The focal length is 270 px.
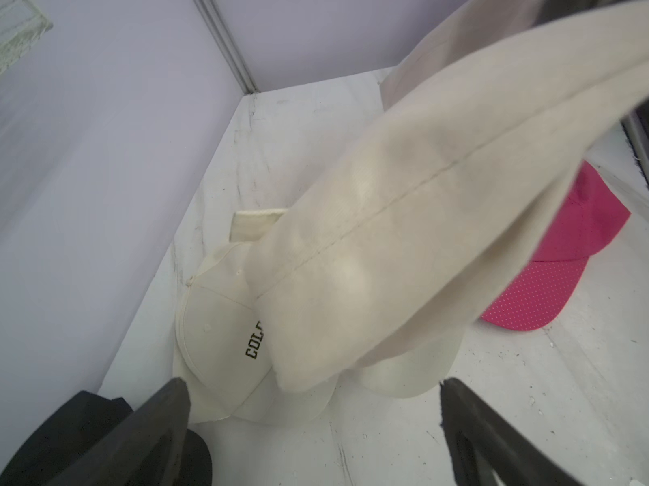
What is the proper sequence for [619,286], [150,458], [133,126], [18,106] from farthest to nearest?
1. [133,126]
2. [18,106]
3. [619,286]
4. [150,458]

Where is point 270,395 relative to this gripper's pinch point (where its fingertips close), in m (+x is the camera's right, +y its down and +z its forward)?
(-0.065, 0.127, 0.243)

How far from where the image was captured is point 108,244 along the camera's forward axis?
450 mm

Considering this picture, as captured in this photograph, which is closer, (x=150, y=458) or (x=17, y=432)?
(x=150, y=458)

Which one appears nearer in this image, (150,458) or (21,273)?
(150,458)

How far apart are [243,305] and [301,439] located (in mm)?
155

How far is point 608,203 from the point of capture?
0.971ft

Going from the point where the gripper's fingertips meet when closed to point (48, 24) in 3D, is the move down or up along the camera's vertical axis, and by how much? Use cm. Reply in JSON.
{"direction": "up", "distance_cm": 23.5}

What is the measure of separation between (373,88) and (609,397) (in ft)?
1.862

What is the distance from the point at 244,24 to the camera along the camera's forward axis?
641 millimetres

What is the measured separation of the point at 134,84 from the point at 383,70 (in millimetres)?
495

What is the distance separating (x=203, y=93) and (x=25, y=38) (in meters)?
0.433

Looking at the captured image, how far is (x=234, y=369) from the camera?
309 mm

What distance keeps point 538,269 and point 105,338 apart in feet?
2.061

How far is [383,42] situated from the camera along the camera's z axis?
23.73 inches

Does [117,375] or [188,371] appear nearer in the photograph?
[188,371]

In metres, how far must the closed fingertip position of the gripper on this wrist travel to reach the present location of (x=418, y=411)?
0.247

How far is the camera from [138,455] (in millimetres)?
66

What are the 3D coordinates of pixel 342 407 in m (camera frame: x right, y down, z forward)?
(0.020, 0.174, 0.311)

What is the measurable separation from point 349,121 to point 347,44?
0.211 meters

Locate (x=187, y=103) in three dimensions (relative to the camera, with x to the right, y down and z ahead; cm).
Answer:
(-30.2, -28.8, 59.0)

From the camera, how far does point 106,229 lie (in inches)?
17.56

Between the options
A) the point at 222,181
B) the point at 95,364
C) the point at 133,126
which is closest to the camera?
the point at 95,364

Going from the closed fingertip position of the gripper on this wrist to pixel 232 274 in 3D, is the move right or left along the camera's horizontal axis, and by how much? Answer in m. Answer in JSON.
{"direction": "left", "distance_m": 0.106}

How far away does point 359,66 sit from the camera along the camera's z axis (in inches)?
25.87

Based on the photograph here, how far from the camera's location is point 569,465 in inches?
9.51

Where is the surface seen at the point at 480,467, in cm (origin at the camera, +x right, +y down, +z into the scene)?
(4.6, 6.3, 8.3)
